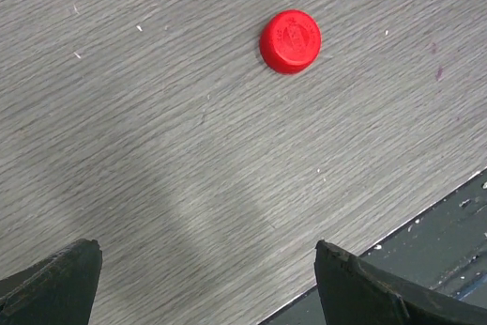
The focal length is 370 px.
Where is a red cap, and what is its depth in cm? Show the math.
Pixel: (291, 38)
Edges: (268, 64), (312, 20)
Span in the image = √((312 − 268)² + (64 − 20)²) = 62 px
Actual span ≈ 3.3 cm
Distance = focal length × actual span ÷ span in the image = 370 × 3.3 ÷ 62 = 19.7 cm
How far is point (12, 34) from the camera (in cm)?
17.8
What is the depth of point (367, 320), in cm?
9.8
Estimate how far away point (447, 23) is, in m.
0.224
